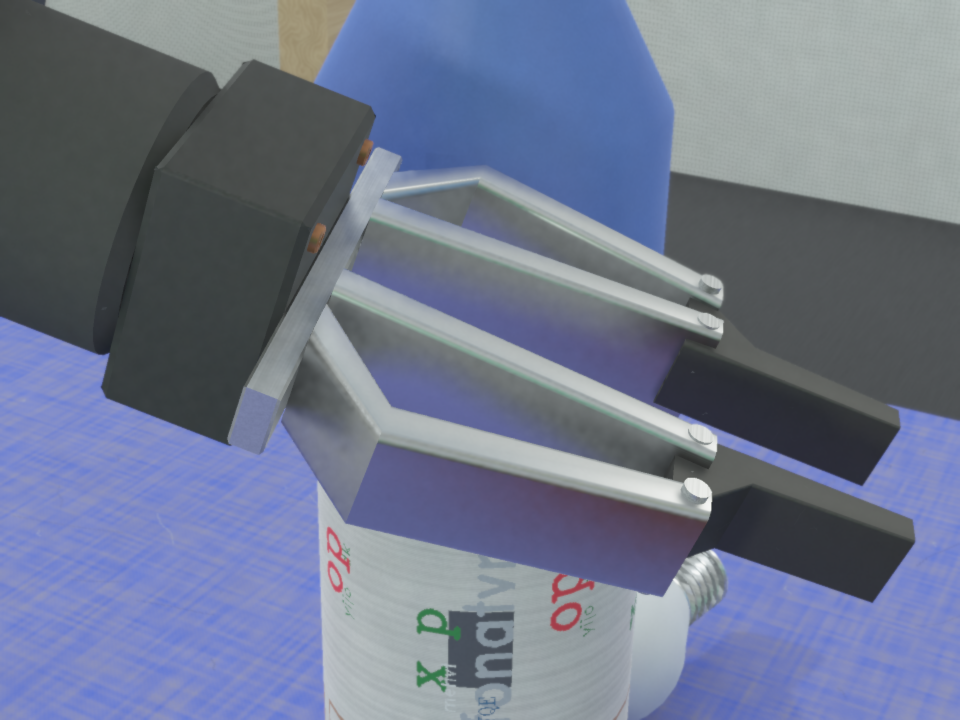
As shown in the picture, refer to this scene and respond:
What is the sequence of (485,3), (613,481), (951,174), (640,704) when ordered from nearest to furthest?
(613,481)
(485,3)
(640,704)
(951,174)

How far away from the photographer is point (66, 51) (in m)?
0.241

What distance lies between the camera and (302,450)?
236 millimetres

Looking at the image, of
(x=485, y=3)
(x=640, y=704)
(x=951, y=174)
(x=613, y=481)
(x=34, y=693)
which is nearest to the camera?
(x=613, y=481)

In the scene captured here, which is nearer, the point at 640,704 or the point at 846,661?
the point at 640,704

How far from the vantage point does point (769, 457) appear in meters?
0.675

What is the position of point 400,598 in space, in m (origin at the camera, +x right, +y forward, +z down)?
(-0.020, 0.365, 0.059)

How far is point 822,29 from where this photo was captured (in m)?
2.911

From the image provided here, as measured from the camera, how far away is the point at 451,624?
364 mm

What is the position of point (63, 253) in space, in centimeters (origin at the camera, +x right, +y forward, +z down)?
(-6.7, 23.6, -1.7)

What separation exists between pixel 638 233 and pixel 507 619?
3.99 inches

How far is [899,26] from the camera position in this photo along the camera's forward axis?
111.58 inches

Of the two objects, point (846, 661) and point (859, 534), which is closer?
point (859, 534)

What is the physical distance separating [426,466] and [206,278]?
0.049 metres

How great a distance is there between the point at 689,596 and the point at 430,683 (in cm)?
16.6

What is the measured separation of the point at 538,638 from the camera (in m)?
0.368

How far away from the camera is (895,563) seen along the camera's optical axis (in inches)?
9.81

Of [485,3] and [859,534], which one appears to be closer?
[859,534]

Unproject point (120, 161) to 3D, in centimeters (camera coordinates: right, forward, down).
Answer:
(-5.7, 23.4, -3.2)

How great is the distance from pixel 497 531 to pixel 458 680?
0.152 meters

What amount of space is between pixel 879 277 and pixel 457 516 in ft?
8.307

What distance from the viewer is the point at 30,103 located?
0.234 metres

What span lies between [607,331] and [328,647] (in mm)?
164
